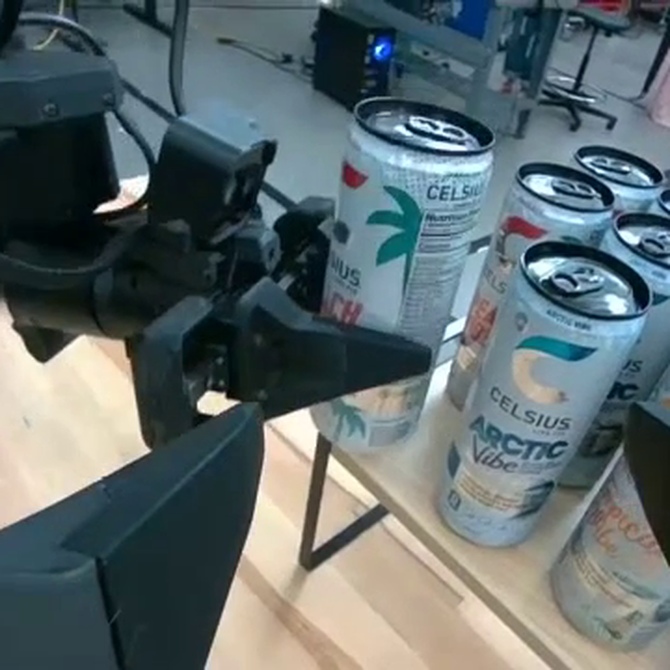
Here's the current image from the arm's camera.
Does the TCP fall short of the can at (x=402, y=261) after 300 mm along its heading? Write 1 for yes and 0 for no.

0

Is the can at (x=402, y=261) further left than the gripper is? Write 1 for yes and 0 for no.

1

